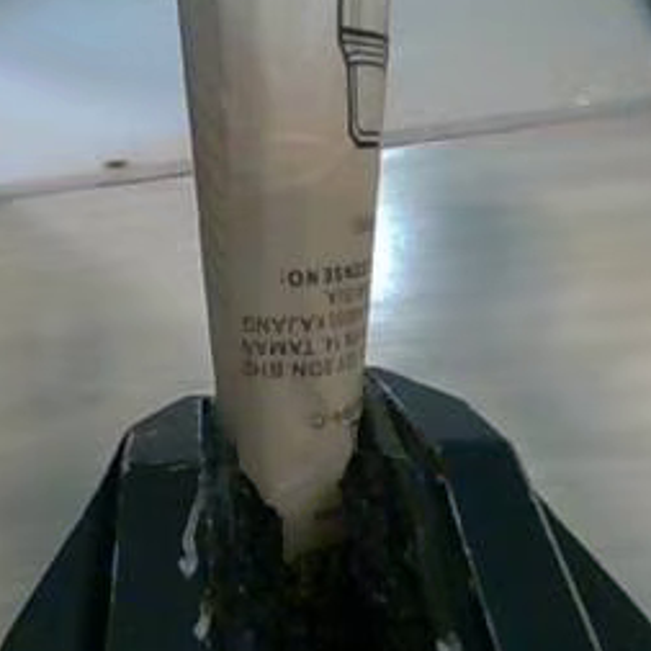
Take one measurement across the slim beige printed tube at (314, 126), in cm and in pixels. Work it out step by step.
Real size ~ 1.4 cm
Opposite edges: (191, 124), (381, 128)
Apparent size = sqrt((381 - 191)**2 + (128 - 124)**2) = 190 px
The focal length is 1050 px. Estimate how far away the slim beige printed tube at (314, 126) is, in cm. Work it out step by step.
Distance from the camera = focal length * real size / apparent size = 1050 * 1.4 / 190 = 7.7 cm
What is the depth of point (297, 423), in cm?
7.9
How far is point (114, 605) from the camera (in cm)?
6.7
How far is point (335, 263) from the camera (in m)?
0.07
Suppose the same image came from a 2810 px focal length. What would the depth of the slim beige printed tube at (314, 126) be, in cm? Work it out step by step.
Distance from the camera = focal length * real size / apparent size = 2810 * 1.4 / 190 = 20.7 cm
